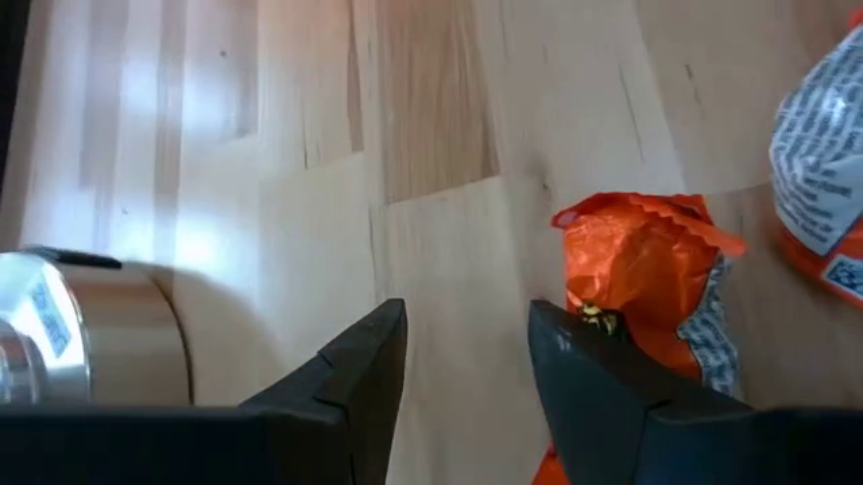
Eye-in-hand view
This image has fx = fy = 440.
how much do i slide the jaws over and up or down so they're lined up on the silvery blue-white wrapped candy at (823, 148)
Answer:
Right: 2 inches, up: 2 inches.
